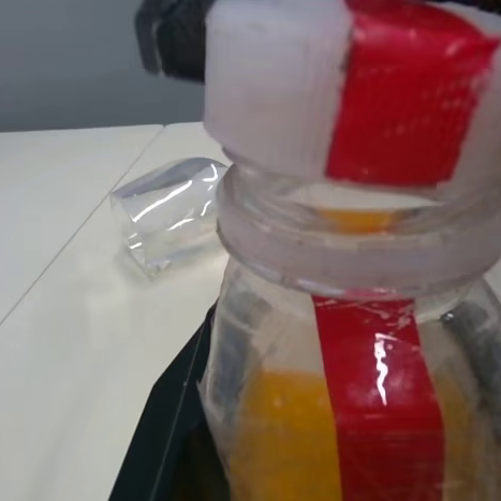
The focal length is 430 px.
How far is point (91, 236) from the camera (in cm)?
36.6
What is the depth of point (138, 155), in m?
0.516
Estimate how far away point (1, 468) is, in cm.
19.9
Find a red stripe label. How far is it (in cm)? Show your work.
Position in the image: (420, 63)
Edge pixels: (345, 87), (478, 102)
Apparent span = √((478 - 345)² + (102 - 87)²) = 134 px
Real span ≈ 2.0 cm
Depth = focal length · real span / apparent span = 430 · 2.0 / 134 = 6.4 cm
